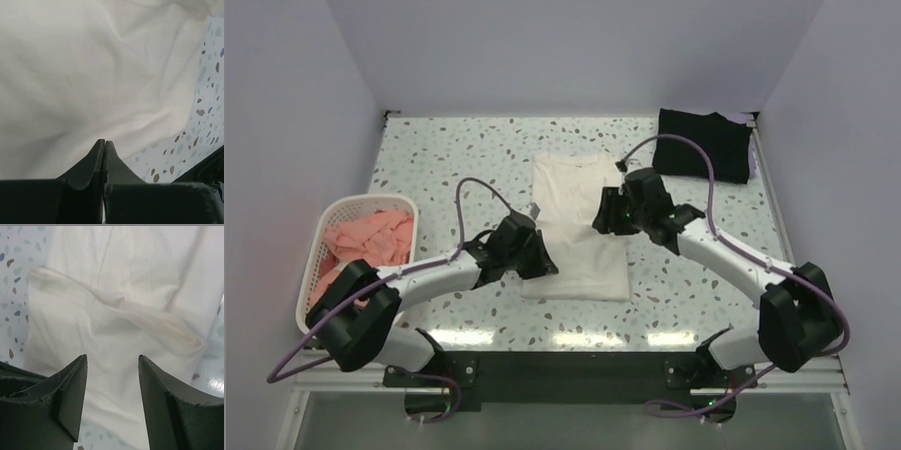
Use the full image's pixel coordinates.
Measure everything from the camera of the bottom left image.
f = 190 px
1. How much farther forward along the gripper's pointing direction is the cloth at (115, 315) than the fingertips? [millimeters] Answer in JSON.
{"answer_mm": 83}
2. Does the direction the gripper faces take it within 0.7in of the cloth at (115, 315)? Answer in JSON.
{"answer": false}
